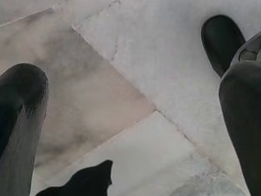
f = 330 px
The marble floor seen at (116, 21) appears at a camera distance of 61.9 centimeters.
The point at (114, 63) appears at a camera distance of 64.2 centimeters.
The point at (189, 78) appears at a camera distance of 63.3 centimeters.
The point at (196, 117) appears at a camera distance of 65.1 centimeters.
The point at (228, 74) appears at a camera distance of 10.2 centimeters.
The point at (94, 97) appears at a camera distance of 66.8 centimeters.
